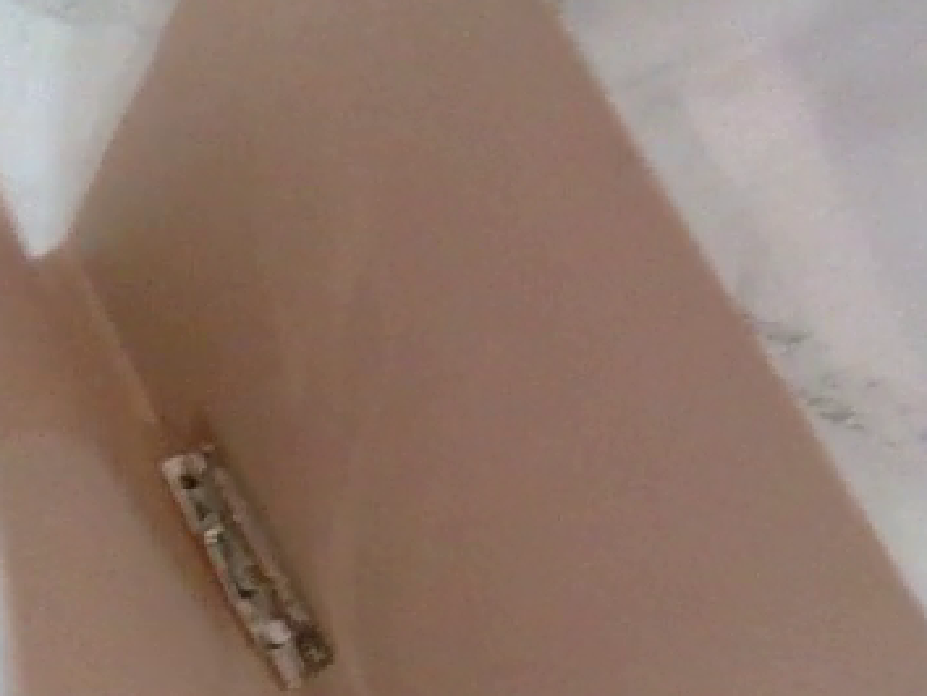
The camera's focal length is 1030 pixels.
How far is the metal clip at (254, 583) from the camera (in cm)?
37.5
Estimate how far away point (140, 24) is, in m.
0.344
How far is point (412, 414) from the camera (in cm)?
30.4
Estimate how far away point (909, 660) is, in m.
0.221
